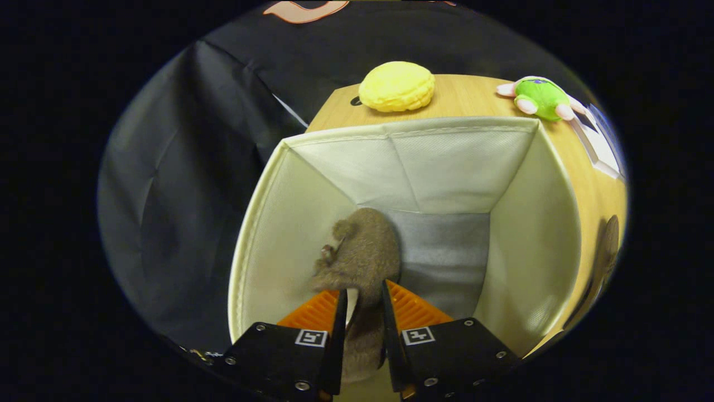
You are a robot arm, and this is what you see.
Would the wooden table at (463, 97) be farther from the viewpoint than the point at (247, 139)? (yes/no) No.
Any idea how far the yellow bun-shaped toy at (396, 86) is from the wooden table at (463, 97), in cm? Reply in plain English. roughly 16.6 centimetres
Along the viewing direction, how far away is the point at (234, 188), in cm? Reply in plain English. 57.6 centimetres or so.
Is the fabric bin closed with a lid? No, it's open.
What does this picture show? A gripper reaches into a pale fabric bin holding a fuzzy brown plush-like object, with other soft items on the wooden surface behind it.
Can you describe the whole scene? Seen through a round fisheye view, a gripper with black and orange jaws reaches into an open, cream-colored fabric bin on a light wooden surface. Various soft-looking items are in and around the bin. Dark fabric-like material fills much of the background.
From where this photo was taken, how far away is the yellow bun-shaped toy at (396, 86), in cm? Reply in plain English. It's roughly 24.8 centimetres from the lens.
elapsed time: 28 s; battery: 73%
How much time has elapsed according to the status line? The elapsed time is 28 seconds.
